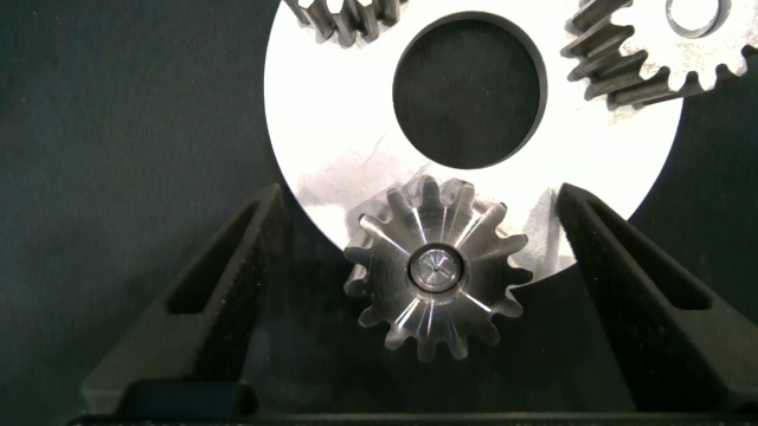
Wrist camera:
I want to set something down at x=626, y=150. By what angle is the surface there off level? 2°
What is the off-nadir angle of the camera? 9°
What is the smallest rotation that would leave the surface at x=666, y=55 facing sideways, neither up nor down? 85°
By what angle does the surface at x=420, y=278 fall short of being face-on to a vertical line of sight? 2°
